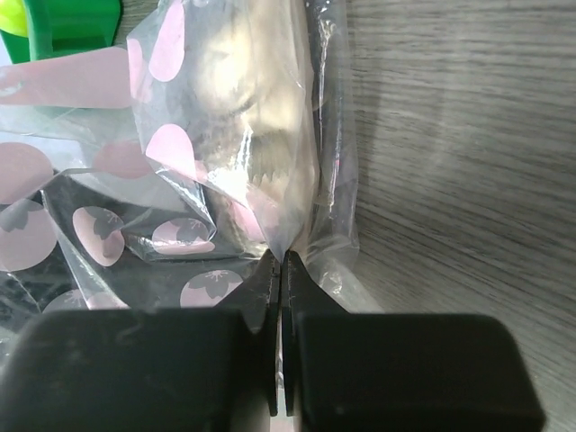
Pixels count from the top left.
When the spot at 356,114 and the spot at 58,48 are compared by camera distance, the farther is the spot at 58,48.
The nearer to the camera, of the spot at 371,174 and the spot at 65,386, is the spot at 65,386.
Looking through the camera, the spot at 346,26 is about 11.7 centimeters away.
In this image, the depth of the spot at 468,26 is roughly 8.7 centimeters.
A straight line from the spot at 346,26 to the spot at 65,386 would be 12.3 centimeters long.
